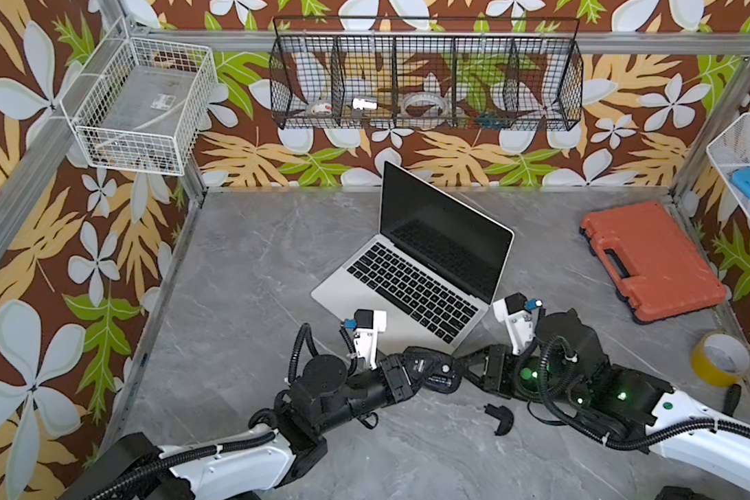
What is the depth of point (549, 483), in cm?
81.8
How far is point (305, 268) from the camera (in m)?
1.084
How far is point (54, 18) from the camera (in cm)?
77.2
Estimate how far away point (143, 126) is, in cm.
82.1
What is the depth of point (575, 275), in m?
1.070
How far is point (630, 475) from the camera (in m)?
0.823
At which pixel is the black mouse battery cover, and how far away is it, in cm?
(503, 414), 88.2 cm
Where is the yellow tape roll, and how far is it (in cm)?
(719, 359), 94.8 cm
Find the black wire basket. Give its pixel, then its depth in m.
(353, 73), 0.986 m
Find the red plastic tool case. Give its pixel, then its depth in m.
(652, 270), 1.015 m
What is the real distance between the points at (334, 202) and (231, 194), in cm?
26.3
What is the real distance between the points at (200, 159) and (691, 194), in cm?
118.7
